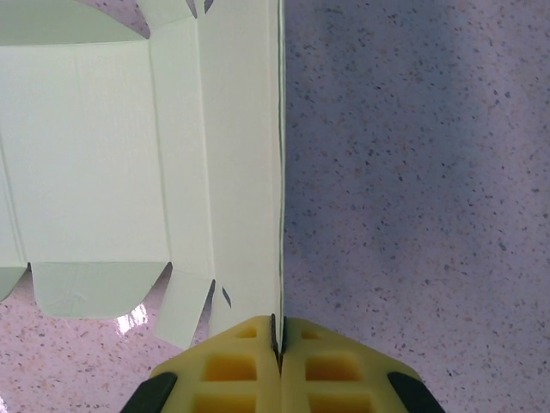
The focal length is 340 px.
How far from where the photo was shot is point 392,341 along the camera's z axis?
9.74 inches

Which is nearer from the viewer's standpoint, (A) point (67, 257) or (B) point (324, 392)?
(B) point (324, 392)

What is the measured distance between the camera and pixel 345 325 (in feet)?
0.81

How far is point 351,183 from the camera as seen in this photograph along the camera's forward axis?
0.24 metres

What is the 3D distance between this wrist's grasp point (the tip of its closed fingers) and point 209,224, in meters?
0.13

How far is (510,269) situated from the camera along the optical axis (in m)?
0.25

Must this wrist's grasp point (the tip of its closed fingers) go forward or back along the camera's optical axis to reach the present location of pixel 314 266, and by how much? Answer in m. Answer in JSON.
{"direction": "forward", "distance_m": 0.148}

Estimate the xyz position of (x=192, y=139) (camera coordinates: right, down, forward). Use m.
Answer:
(-0.051, -0.043, 0.208)

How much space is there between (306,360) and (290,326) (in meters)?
0.01

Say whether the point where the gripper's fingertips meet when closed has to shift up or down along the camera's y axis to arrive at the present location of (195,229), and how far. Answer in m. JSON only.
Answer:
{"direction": "up", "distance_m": 0.022}

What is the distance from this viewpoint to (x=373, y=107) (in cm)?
23.3

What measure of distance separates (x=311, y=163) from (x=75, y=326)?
20.4 cm

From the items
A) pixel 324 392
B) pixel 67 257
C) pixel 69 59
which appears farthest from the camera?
pixel 67 257

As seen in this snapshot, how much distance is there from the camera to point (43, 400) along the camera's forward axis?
0.24 m

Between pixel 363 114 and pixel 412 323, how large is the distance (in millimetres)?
155

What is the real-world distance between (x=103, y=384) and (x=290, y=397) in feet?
0.80

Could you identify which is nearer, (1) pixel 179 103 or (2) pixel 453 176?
(1) pixel 179 103

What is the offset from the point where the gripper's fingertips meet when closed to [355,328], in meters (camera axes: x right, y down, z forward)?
(0.056, 0.052, 0.153)

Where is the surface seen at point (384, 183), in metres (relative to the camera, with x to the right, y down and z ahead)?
(0.077, -0.019, 0.238)

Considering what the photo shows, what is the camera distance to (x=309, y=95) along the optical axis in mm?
231

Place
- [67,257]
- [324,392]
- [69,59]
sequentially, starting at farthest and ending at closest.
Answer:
[67,257]
[69,59]
[324,392]

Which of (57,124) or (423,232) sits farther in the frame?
(423,232)

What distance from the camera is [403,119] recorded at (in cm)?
23.5

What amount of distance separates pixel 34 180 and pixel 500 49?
32.6 centimetres

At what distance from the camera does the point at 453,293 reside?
24.6cm

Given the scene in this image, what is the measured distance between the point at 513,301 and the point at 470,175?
10.1cm

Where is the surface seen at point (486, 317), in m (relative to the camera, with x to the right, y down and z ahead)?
(0.157, 0.080, 0.248)
